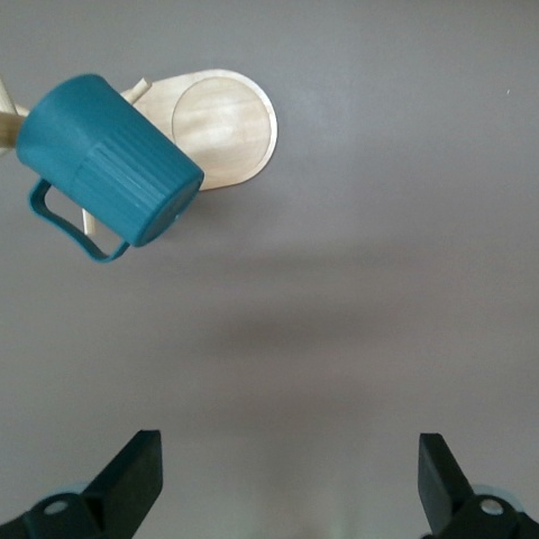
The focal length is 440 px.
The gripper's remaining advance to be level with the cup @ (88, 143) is 5 inches.
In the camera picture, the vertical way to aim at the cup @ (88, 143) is up.
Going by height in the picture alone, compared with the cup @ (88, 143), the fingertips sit lower.
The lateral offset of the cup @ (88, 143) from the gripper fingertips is 6 inches left.
